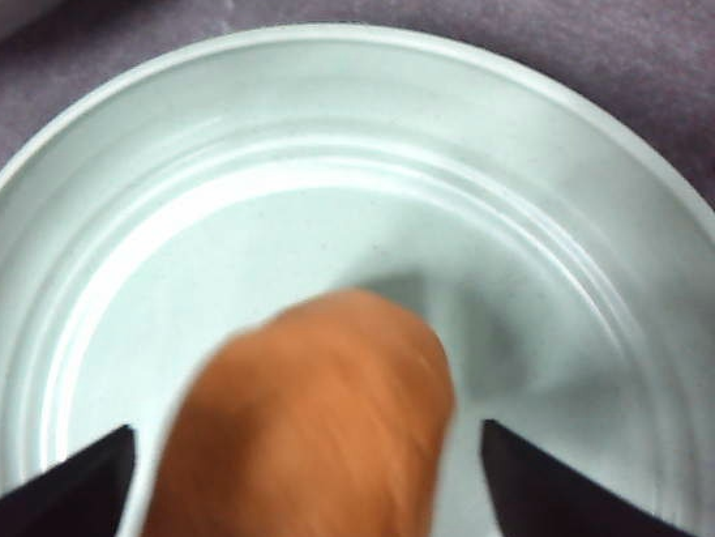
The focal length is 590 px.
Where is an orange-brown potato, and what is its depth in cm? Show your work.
Location: (290, 508)
Opposite edges: (168, 439), (434, 487)
Apparent size = √((434 − 168)² + (487 − 439)²) = 270 px
Physical size ≈ 4.4 cm
Depth = focal length × physical size ÷ apparent size = 590 × 4.4 ÷ 270 = 9.6 cm
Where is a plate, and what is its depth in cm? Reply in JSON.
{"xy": [264, 169], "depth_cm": 14.3}
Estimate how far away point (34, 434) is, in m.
0.160
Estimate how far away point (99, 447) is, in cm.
11.2
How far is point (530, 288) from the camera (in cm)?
12.9
